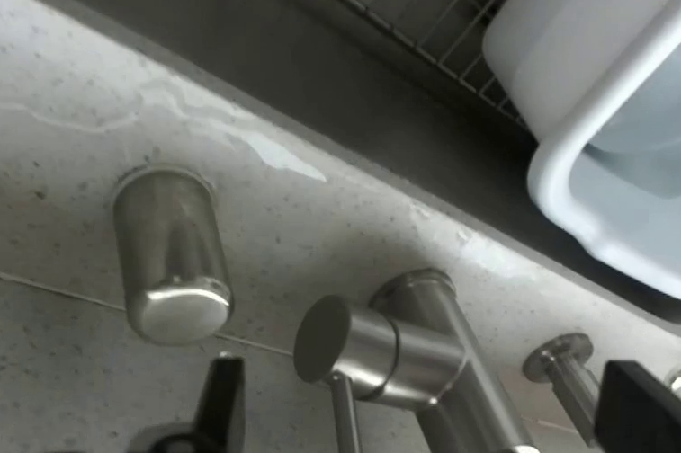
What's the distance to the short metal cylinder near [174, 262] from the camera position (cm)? 25 centimeters
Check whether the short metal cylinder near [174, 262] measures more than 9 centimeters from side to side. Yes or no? no
